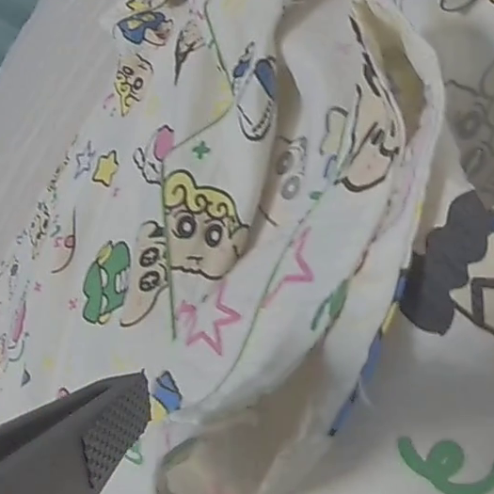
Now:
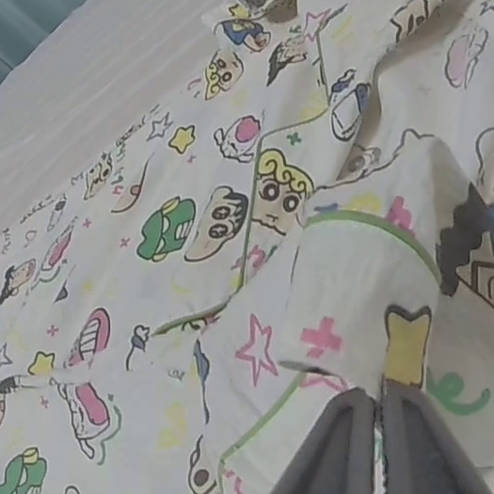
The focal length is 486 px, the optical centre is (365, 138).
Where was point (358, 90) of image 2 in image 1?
[260, 69]
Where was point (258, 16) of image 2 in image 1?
[157, 4]
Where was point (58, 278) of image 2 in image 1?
[22, 357]
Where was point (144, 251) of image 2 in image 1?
[89, 313]
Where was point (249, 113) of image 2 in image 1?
[164, 122]
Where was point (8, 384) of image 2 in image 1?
hidden
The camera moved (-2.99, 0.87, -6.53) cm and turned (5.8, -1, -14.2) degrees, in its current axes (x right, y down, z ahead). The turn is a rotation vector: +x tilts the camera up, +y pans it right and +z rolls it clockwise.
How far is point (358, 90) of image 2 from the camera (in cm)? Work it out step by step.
Same point in image 1: (260, 69)
Lens distortion: small
Corrected for the turn = (260, 69) rotated by (-5.8, 1, 14.2) degrees = (284, 96)
Parallax in x = 284 - 358 = -74 px
Pixels from centre = 284 - 365 = -81 px
Depth = (focal length * move right - pixels from centre * move ahead) / parallax = (486 * (-2.99) - (-81) * (-6.53)) / (-74) = (-1453.14 - 528.93) / (-74) = -1982.07 / (-74) = 26.8 cm
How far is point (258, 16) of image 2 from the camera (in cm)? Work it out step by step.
Same point in image 1: (157, 4)
Lens distortion: too large to triangulate
Depth ≈ 39.8 cm
